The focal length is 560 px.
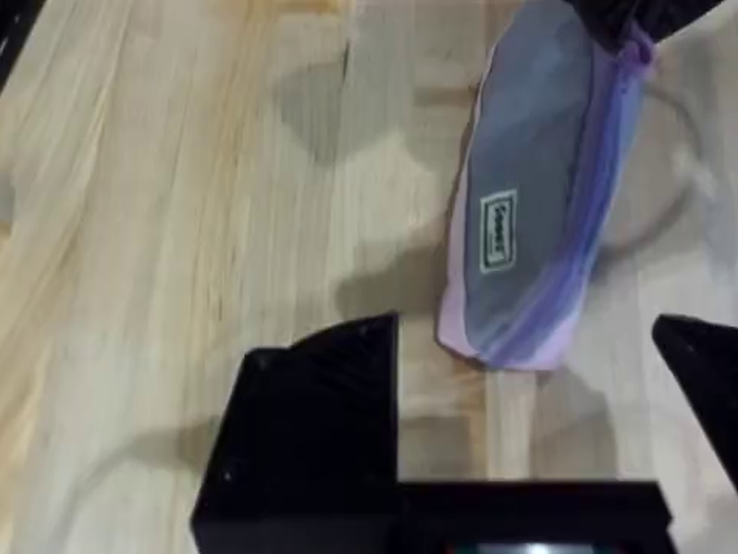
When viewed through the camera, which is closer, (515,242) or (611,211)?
(515,242)

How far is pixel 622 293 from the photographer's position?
1.059 feet

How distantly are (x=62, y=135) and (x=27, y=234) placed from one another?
6.3 cm

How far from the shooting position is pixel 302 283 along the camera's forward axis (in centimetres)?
31.7

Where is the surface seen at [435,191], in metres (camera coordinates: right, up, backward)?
(0.040, 0.052, -0.338)

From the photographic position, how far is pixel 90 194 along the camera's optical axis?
328 mm

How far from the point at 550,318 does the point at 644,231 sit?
13.3 centimetres

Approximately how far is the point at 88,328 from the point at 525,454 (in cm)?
24.0

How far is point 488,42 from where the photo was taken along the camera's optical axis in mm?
372

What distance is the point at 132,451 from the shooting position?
28.8 centimetres

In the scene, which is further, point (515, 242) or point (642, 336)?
point (642, 336)

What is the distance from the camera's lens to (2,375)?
0.297 meters

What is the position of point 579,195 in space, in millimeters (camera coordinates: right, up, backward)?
(89, 34, -234)

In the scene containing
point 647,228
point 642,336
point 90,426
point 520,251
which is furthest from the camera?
point 647,228

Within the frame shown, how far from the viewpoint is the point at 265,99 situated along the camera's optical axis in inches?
13.85

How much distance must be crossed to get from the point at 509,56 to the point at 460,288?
12.9 centimetres

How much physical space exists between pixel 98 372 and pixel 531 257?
0.226 metres

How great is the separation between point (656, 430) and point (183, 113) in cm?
32.8

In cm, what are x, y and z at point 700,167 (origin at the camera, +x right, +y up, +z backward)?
(21.2, 7.0, -35.0)

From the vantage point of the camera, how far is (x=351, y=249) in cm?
32.4

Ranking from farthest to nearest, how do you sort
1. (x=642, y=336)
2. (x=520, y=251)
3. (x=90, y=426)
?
(x=642, y=336)
(x=90, y=426)
(x=520, y=251)

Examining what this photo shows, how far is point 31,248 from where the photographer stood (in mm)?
318

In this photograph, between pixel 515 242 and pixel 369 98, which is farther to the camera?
pixel 369 98
